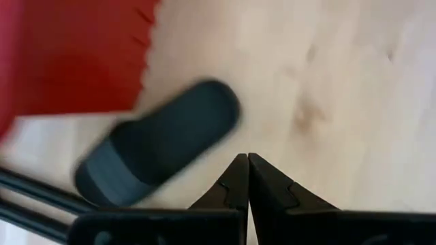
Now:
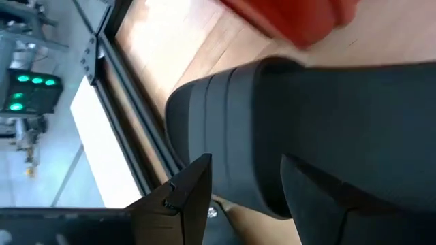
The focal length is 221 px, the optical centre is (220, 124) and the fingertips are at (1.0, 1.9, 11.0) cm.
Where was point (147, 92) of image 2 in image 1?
[48, 184]
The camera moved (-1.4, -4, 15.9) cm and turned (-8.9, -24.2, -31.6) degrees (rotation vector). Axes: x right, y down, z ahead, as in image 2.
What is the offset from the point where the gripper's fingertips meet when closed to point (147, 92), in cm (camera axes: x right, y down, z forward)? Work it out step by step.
In image 1: (48, 184)
Lens distortion: small, but the shift is too small to rely on once the turn is undone
Depth by eye ≈ 28.5 cm
Right of the camera = (x - centre x) · depth / focal length = (147 - 220) · 28.5 / 221 = -9.4 cm
Down from the camera = (y - centre y) · depth / focal length = (92 - 124) · 28.5 / 221 = -4.1 cm
Offset = (right, down, depth) - fingertips = (-9.4, -4.1, 28.5) - (1.0, 1.9, 11.0) = (-10.4, -6.0, 17.5) cm
If I closed now, would that point be between the fingertips? no
